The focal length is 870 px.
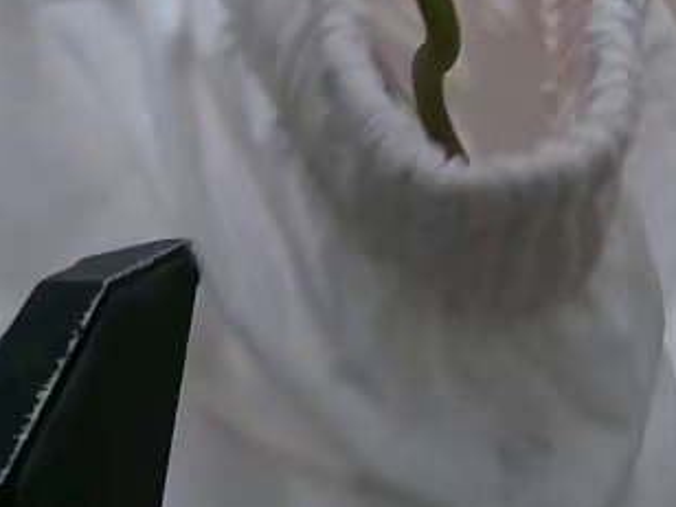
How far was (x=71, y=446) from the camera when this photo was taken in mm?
69

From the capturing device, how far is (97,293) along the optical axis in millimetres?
78

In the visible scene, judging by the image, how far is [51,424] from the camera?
0.066 metres

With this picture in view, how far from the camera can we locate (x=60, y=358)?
0.071 metres

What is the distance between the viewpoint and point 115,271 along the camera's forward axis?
8.4cm
